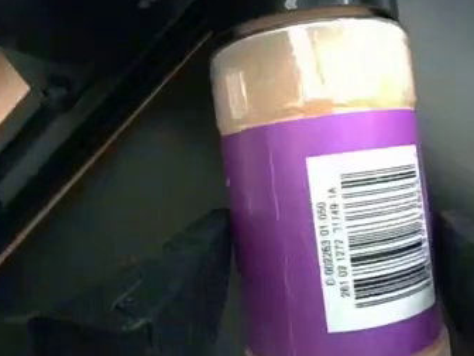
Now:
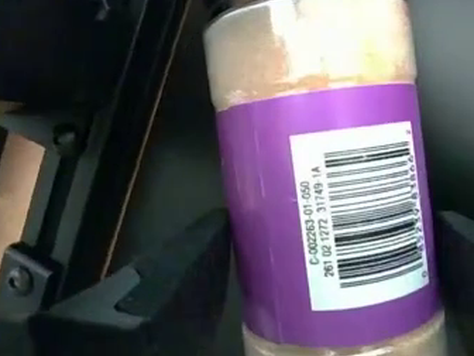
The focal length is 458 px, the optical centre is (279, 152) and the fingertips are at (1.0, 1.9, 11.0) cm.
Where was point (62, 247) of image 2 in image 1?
[8, 188]
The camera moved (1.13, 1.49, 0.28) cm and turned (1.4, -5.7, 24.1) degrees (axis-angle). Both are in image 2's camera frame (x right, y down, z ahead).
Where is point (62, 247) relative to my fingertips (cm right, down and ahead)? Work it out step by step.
In image 1: (8, 188)
Lens distortion: small
Without the rotation = (8, 188) rotated by (-1.4, 5.7, -24.1) degrees = (102, 291)
Shift in y = 291 − 247 = 44 px
Pixels from centre = 291 − 152 = 139 px
Depth = (focal length × move down − pixels from centre × move ahead) ÷ shift = (458 × 1.49 − 139 × 0.28) ÷ 44 = (682.42 − 38.92) ÷ 44 = 643.5 ÷ 44 = 14.6 cm
Right of the camera = (x − centre x) × depth ÷ focal length = (62 − 279) × 14.6 ÷ 458 = -6.9 cm
Down from the camera = (y − centre y) × depth ÷ focal length = (247 − 152) × 14.6 ÷ 458 = 3.0 cm
Offset = (right, down, depth) − fingertips = (-6.9, 3.0, 14.6) − (1.0, 1.9, 11.0) = (-7.9, 1.1, 3.6) cm
Between the fingers? no
